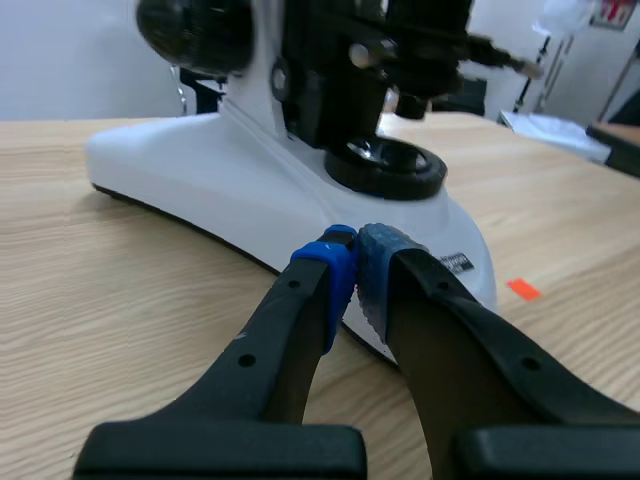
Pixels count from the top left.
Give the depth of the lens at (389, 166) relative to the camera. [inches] 7.4 in.
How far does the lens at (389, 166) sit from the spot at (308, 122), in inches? 2.4 in.
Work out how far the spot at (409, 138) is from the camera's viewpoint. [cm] 54.3 cm.
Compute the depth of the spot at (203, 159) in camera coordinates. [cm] 24.2 cm.
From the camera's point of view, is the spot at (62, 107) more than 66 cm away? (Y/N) Y.
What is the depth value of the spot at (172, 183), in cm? 24.5 cm.
